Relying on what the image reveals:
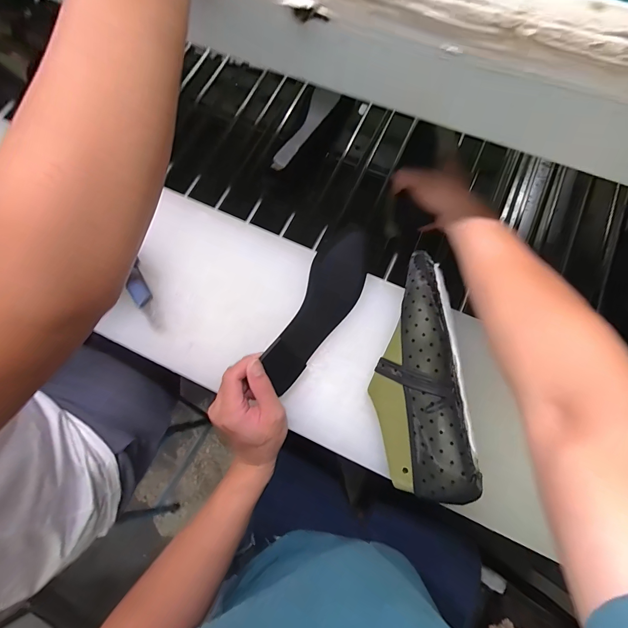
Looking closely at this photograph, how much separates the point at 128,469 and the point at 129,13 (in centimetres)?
60.2

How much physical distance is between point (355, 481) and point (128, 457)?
40.2 centimetres

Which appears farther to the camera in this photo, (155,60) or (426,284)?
(426,284)

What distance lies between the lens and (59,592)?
106.1 cm

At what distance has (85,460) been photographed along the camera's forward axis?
520mm

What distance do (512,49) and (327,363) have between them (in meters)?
0.355

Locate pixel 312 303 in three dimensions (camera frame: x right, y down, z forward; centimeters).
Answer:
(-0.1, -1.4, 44.9)

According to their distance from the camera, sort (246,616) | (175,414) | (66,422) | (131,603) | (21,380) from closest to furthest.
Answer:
(21,380)
(246,616)
(131,603)
(66,422)
(175,414)

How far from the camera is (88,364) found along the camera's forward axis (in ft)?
1.866

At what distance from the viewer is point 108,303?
9.53 inches

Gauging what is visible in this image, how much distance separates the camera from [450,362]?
0.387 m

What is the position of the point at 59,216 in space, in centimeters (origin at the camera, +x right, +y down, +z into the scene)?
(-14.6, -5.6, 19.8)

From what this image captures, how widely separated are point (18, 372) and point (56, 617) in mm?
1371

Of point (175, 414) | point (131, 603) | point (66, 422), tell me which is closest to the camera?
point (131, 603)

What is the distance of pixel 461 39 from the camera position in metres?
0.217

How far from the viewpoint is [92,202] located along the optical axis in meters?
0.209

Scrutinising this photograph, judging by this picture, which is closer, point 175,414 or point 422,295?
point 422,295

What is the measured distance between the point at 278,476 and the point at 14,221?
1.930 feet

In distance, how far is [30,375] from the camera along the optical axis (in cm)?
22.2

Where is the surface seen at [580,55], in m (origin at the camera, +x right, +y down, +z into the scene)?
(0.155, -0.149, 0.195)

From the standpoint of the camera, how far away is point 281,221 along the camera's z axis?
1.951ft

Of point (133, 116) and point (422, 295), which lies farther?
point (422, 295)

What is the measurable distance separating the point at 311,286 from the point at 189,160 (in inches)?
14.76
